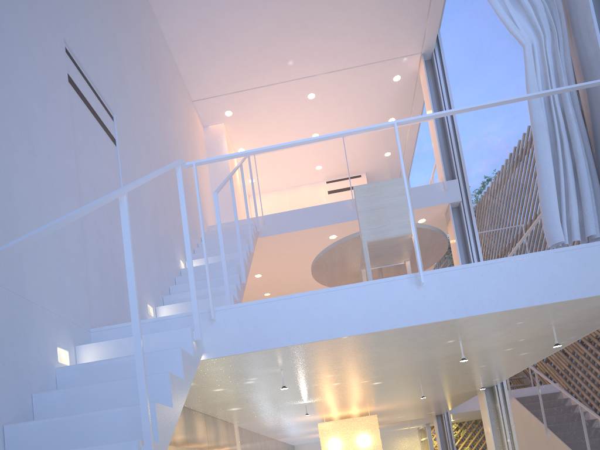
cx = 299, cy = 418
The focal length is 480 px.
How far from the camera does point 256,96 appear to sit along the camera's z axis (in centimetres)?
373

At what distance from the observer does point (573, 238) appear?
157cm

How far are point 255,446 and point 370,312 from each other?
2.75 m

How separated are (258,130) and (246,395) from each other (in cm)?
293

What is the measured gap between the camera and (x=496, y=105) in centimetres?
151

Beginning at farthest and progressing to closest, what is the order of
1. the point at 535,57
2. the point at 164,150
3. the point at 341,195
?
the point at 341,195 > the point at 164,150 > the point at 535,57

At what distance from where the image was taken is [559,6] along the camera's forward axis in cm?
166

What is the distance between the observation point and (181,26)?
3.07m

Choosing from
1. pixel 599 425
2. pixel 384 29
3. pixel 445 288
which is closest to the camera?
pixel 445 288

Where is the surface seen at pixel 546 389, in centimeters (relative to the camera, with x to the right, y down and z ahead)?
(264, -32, 517)

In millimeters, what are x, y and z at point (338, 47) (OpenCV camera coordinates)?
(274, -2608, 3389)

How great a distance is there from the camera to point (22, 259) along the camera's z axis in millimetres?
1281

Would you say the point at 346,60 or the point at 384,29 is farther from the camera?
the point at 346,60

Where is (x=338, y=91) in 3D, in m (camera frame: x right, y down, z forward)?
(0.30, -2.57, 3.78)

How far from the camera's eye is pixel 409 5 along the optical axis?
314 centimetres

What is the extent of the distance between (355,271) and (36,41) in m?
1.40

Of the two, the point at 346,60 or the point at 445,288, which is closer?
the point at 445,288

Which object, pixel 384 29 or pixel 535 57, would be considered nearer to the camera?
pixel 535 57

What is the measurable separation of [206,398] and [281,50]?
2714mm

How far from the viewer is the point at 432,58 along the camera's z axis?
3.57 meters

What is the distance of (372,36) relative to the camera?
131 inches

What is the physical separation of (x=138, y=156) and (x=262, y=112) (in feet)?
6.77

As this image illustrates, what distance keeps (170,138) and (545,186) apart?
7.45 ft
